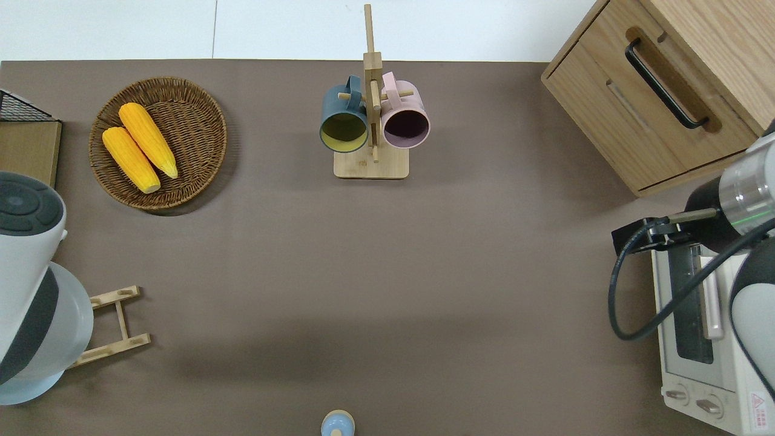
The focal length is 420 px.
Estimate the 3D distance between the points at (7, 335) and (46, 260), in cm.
6.8
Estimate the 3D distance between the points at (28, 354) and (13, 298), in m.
0.050
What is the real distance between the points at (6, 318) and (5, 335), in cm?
1.3
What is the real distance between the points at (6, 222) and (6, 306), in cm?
6.6
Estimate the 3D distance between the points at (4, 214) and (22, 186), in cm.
3.4
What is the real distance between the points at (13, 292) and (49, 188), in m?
0.094
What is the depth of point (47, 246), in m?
0.358
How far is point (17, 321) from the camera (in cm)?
33.6
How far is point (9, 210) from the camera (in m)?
0.336
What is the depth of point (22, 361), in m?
0.344
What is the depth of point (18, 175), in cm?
36.1
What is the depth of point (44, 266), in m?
0.368
